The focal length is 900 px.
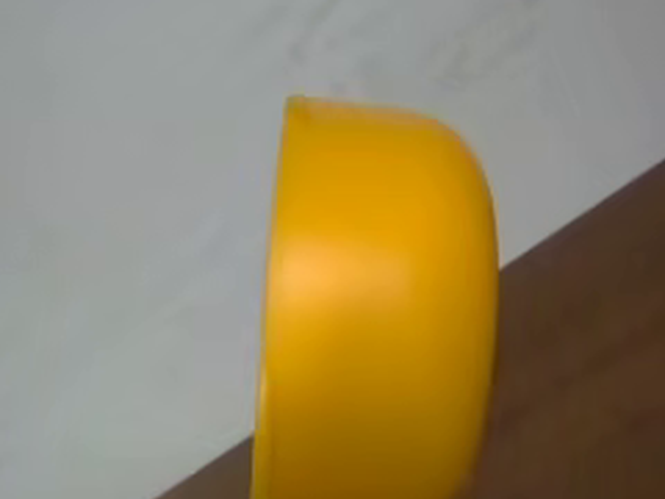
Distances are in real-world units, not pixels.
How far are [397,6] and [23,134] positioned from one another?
0.205m

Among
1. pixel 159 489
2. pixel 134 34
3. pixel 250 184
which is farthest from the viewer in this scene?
pixel 159 489

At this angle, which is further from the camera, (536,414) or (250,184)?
(250,184)

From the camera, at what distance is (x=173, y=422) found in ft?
1.908

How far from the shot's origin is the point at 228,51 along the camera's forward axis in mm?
457

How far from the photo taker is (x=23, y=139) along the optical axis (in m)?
0.468

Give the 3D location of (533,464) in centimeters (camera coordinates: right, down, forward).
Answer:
(9.5, 10.3, 43.6)

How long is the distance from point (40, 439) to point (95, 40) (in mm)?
274

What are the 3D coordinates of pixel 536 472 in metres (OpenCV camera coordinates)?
(0.095, 0.106, 0.431)

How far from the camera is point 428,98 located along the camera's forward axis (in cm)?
48.4

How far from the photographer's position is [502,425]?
465mm

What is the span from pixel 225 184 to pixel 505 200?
0.526 feet

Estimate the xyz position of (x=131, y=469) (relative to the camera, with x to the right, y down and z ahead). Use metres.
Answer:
(-0.137, 0.149, 0.600)

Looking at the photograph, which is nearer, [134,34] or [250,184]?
[134,34]

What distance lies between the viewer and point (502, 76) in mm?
482

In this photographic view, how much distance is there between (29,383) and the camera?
55.1cm

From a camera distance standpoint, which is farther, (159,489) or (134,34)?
(159,489)

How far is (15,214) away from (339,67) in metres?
0.196

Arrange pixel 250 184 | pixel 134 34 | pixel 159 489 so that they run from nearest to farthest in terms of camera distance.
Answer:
pixel 134 34 → pixel 250 184 → pixel 159 489

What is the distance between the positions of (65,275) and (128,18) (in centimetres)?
15.9

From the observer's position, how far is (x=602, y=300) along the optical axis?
47.7 centimetres

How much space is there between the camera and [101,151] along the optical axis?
0.477 meters

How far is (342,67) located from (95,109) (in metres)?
0.130
